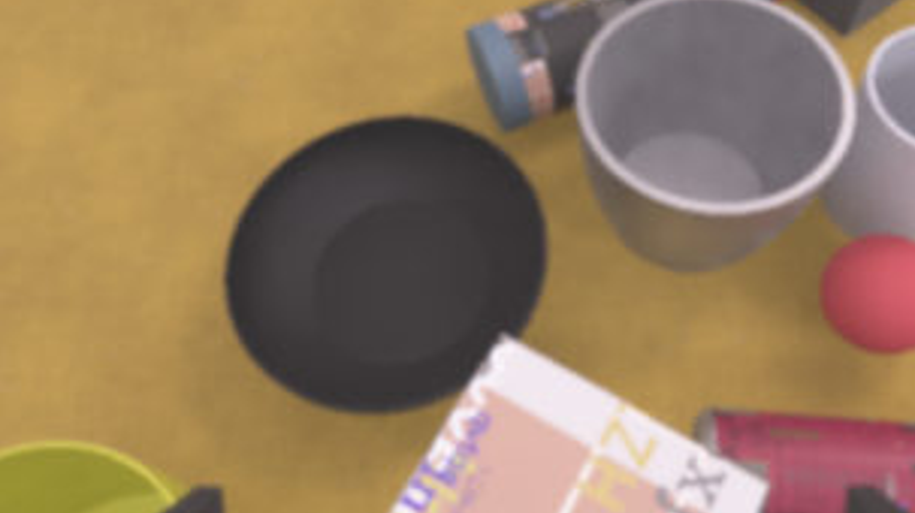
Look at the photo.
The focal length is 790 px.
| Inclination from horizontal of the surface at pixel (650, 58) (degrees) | 83 |
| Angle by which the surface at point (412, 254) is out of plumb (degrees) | 90 |
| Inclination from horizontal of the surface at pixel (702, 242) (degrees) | 83 |
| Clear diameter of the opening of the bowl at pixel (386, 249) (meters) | 0.155 |
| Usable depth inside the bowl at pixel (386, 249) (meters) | 0.035 |
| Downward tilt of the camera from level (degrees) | 64 |
